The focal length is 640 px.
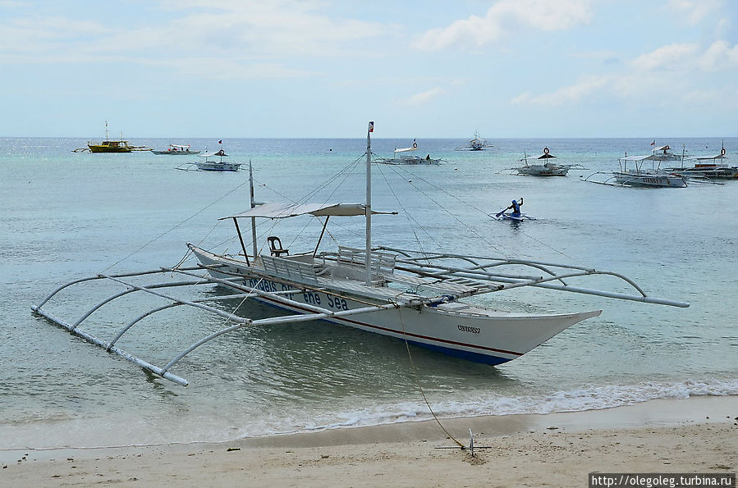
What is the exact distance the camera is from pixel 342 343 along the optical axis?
1503 cm

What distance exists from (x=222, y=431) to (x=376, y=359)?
14.3ft

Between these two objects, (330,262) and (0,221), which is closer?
(330,262)

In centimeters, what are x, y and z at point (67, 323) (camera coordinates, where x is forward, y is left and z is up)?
(1627, 762, -201)

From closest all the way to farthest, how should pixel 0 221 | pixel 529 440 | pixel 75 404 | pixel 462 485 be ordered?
pixel 462 485 → pixel 529 440 → pixel 75 404 → pixel 0 221

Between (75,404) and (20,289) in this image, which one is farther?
(20,289)

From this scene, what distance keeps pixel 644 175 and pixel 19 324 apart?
58.7m

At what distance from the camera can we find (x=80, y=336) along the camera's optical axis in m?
15.3

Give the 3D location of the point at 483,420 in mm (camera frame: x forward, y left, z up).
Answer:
(10539, -1882, -2891)

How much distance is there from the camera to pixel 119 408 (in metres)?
11.3

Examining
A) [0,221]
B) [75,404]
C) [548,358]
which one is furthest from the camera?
[0,221]

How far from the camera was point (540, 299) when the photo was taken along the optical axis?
729 inches

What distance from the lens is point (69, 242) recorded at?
29.6 metres

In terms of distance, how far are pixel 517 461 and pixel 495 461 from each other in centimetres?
27

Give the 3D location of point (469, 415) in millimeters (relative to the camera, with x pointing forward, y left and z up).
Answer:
(10805, -1695, -2881)

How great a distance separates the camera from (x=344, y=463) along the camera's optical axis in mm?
8250

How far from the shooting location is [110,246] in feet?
95.0

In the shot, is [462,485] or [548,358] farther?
[548,358]

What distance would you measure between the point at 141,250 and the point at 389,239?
1140 centimetres

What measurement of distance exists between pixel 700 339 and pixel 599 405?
17.1 feet

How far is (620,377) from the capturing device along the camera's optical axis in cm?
1253

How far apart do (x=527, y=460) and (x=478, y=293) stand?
619 cm

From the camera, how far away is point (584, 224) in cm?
3722
